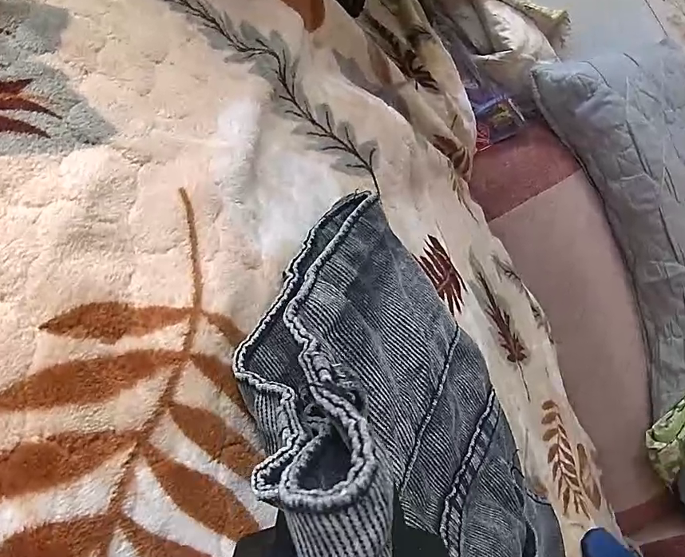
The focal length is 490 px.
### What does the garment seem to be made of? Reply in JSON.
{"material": "denim"}

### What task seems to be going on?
Someone or something seems to be handling or folding a piece of clothing on a bed.

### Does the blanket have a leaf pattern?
Yes, it does.

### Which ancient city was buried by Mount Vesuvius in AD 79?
Pompeii was buried by the eruption of Mount Vesuvius in AD 79.

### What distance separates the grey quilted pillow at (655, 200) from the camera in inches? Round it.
25

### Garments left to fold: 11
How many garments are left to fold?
There are 11 garments left to fold.

